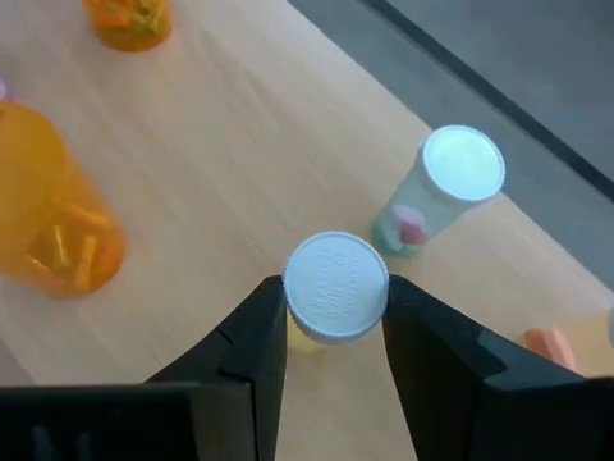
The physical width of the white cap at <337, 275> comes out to 2.5 cm.
